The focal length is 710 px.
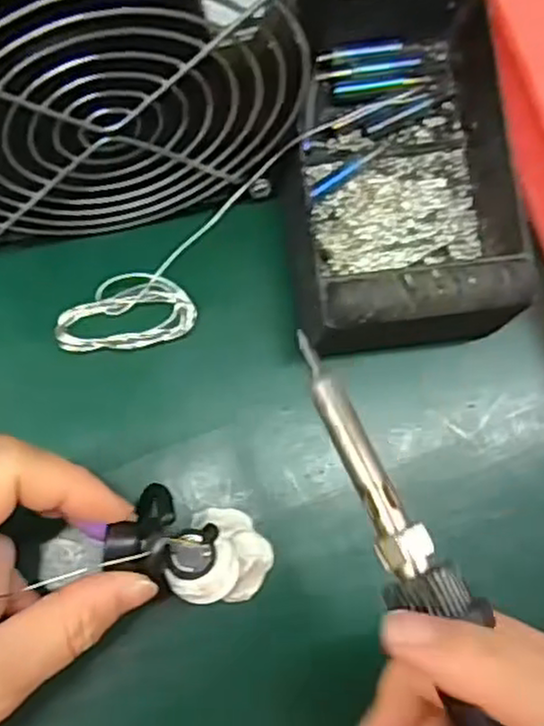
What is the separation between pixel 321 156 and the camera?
0.286 meters

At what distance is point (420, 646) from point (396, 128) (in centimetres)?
20.4

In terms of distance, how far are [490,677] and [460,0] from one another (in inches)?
9.36

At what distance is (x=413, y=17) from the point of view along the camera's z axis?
0.955 feet

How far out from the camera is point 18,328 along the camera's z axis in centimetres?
25.6

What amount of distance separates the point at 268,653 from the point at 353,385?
0.342 feet

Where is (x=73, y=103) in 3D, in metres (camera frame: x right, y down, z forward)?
(-0.055, -0.066, 0.202)

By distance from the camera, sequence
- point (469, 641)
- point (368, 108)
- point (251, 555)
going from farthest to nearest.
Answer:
point (368, 108)
point (251, 555)
point (469, 641)

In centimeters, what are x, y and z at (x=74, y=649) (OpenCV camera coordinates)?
(-5.4, 7.8, 17.7)

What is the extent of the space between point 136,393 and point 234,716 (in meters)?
0.122

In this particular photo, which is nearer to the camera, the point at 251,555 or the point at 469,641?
the point at 469,641

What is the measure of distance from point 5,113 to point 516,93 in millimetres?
181

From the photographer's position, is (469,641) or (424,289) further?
(424,289)

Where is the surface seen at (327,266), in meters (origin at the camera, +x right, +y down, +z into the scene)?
(0.018, -0.031, 0.272)

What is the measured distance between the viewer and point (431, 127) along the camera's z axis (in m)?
0.297

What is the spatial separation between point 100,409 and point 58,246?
2.41 inches

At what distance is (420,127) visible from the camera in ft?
0.970

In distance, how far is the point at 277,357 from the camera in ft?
0.882

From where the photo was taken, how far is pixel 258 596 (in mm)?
249

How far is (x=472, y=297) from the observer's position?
248 millimetres

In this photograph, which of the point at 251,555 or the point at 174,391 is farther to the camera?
the point at 174,391

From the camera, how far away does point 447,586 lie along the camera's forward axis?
0.554ft

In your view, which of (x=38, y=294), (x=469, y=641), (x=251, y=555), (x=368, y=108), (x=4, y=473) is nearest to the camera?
(x=469, y=641)
